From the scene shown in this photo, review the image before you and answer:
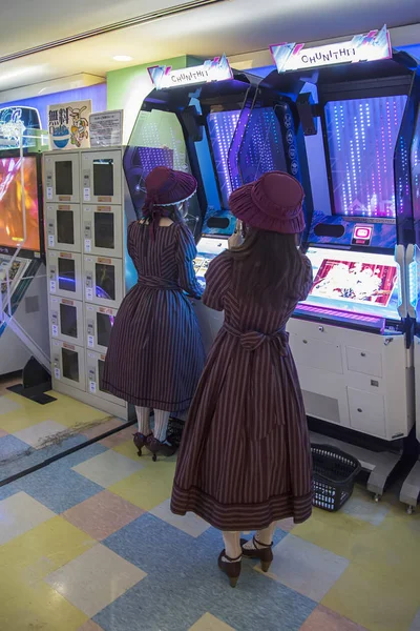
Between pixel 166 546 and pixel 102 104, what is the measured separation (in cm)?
509

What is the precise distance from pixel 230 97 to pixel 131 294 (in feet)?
4.75

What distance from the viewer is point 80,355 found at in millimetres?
4297

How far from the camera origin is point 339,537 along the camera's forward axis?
2717 mm

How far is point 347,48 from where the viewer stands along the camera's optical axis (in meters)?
2.65

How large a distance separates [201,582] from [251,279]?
53.8 inches

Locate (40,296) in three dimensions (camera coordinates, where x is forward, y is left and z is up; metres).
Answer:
(4.75, 1.49, 0.17)

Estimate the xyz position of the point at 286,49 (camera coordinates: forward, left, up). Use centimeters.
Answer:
(287, -40, 141)

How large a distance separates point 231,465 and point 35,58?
4753 millimetres

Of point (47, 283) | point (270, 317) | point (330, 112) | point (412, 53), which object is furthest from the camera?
point (47, 283)

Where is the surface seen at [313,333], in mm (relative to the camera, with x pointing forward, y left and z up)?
(3029, -580, -103)

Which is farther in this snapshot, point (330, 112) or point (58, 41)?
point (58, 41)

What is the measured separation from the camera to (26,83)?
6.81m

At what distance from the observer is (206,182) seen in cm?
396

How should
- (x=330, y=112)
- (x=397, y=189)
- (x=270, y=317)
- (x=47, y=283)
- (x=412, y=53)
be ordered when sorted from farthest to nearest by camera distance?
(x=47, y=283)
(x=412, y=53)
(x=330, y=112)
(x=397, y=189)
(x=270, y=317)

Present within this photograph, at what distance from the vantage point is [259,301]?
2162 millimetres

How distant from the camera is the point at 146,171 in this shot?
12.5 feet

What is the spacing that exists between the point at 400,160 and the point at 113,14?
240cm

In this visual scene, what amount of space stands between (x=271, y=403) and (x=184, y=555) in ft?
3.08

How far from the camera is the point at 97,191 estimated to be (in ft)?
12.8

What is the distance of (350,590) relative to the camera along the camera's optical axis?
235cm

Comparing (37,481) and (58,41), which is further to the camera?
(58,41)

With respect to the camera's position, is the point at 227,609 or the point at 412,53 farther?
the point at 412,53
